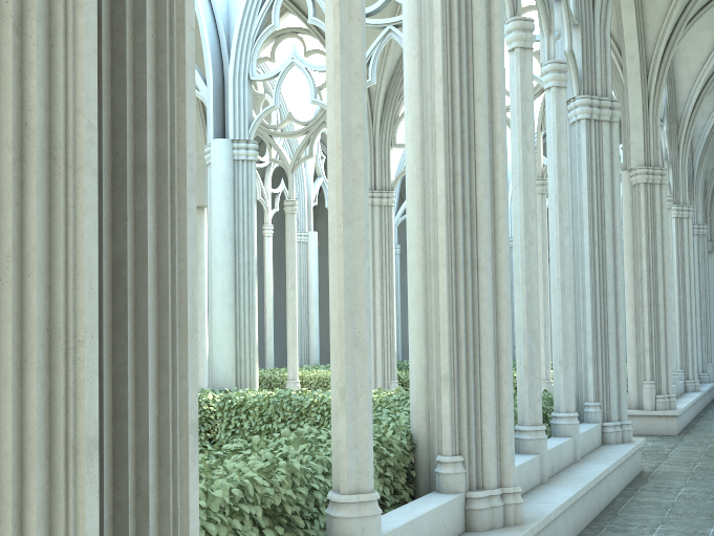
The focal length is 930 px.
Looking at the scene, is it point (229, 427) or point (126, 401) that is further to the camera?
point (229, 427)

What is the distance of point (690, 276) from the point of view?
18328 mm

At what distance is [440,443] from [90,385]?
142 inches

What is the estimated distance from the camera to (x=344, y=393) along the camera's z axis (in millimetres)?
4242

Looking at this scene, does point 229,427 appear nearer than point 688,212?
Yes

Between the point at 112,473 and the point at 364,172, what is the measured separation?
2205 millimetres

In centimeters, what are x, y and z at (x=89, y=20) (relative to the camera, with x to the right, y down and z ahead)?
(-64, -59, 228)

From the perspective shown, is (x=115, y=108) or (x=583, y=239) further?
(x=583, y=239)

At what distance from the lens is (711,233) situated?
25.7m

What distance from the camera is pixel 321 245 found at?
3091 centimetres

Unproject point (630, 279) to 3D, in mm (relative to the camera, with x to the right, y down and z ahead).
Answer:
(4240, 179, 14257)

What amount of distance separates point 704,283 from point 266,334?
1017 cm

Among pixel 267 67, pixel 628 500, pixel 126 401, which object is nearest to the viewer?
pixel 126 401

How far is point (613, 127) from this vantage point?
1005cm

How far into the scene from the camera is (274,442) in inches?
226

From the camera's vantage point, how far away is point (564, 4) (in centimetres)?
952

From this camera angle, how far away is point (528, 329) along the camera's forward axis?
7.29m

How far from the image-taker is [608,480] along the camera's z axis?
8.22 m

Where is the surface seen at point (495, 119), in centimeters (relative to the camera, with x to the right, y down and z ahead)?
(86, -93, 580)

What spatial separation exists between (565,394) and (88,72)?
22.5ft

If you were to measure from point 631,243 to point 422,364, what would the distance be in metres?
9.35

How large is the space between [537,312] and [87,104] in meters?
5.52

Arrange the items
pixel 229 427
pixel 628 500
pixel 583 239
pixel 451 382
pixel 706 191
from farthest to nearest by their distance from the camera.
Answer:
pixel 706 191 > pixel 229 427 > pixel 583 239 > pixel 628 500 > pixel 451 382
